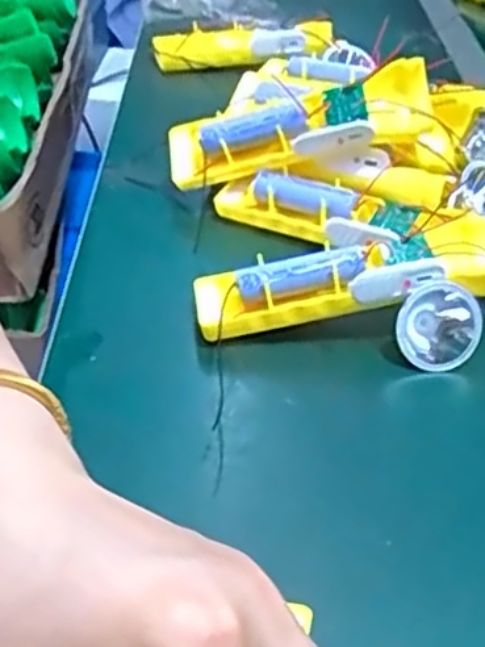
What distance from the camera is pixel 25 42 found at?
78.9 centimetres

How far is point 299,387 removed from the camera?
1.276ft

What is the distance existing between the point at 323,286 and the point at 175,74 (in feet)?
1.18

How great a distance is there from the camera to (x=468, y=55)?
0.82m

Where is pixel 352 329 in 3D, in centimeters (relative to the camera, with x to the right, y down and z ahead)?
(5.9, 0.4, 40.7)

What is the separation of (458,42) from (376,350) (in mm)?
545

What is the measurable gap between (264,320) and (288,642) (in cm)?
23.6

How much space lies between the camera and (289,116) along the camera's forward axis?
1.594ft

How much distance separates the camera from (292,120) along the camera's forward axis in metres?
0.48

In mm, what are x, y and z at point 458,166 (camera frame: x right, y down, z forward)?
(135, -96, 488)

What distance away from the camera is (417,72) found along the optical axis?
19.56 inches

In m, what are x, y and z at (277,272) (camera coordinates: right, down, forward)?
(0.019, -0.024, 0.401)

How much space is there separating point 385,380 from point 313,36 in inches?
16.65

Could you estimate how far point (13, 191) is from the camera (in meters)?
0.60

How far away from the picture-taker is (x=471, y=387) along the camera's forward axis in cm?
39.1

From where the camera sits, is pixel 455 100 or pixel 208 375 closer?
pixel 208 375

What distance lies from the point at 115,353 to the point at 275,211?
0.14 metres

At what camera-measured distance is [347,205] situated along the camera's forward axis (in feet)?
1.52

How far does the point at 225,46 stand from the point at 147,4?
0.15 meters
